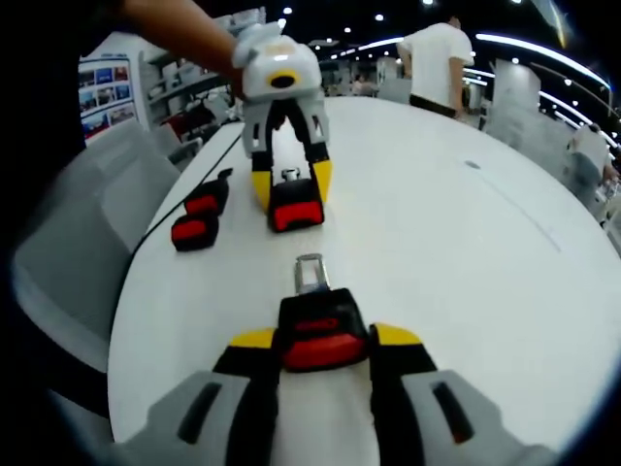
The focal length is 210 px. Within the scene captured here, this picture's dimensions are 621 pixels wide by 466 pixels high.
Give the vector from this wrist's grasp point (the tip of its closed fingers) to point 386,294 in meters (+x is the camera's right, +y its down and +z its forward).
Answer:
(0.048, -0.019, 0.020)

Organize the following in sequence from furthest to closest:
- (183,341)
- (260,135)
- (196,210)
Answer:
1. (196,210)
2. (260,135)
3. (183,341)

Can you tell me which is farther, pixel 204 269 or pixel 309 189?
pixel 309 189

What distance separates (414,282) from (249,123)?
0.738 feet

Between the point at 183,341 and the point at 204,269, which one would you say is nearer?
the point at 183,341

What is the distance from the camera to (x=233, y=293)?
0.154 metres

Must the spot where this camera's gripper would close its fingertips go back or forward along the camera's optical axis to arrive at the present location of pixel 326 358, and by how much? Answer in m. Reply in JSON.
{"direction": "back", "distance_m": 0.030}

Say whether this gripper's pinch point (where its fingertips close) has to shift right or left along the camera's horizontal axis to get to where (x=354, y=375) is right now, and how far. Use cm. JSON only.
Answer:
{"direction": "right", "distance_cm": 1.9}

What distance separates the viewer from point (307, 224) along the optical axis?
0.634 ft

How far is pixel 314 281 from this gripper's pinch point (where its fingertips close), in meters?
0.042

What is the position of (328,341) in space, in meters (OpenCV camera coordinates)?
(0.006, 0.054, 0.098)

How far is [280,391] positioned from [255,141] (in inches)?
9.46

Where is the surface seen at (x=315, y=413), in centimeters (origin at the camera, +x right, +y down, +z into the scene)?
(-0.1, 10.3, 8.7)

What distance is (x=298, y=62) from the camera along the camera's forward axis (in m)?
0.131

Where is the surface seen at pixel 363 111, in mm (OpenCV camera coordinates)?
(201, -556, 762)

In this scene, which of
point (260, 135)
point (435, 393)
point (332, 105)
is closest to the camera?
point (435, 393)

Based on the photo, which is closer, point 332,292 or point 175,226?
point 332,292

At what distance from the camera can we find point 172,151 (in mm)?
1679

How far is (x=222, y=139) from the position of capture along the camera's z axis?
58.4cm

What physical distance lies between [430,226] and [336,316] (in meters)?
0.152

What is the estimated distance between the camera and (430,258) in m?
0.165

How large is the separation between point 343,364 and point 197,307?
12.5 centimetres

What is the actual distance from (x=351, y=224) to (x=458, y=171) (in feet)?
0.885

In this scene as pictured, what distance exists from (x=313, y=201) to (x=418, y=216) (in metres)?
0.120

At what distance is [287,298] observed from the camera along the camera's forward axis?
0.127 meters

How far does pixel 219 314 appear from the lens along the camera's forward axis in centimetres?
14.0

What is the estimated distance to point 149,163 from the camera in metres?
0.301
